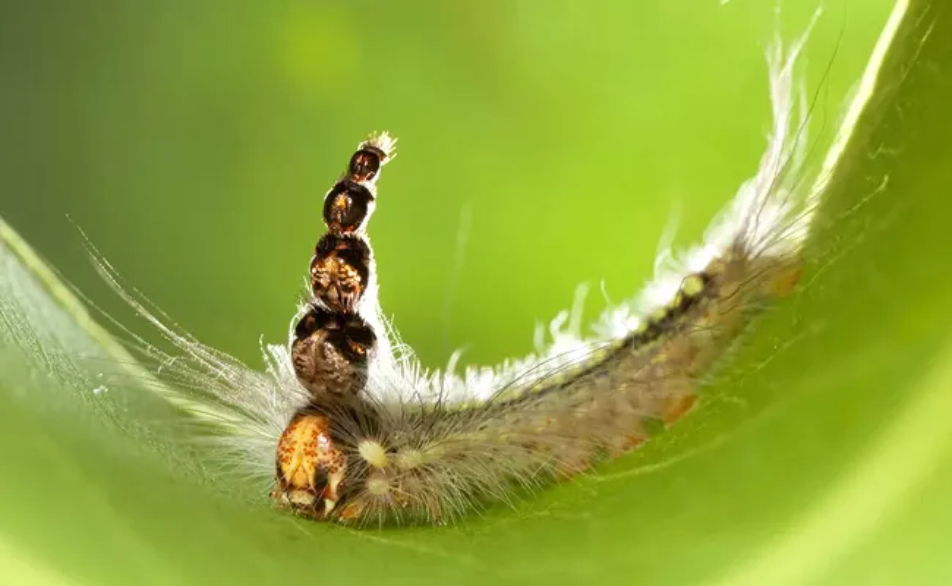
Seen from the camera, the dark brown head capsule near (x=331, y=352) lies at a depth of 4 centimeters.
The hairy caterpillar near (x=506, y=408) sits 4 centimeters from the camera.
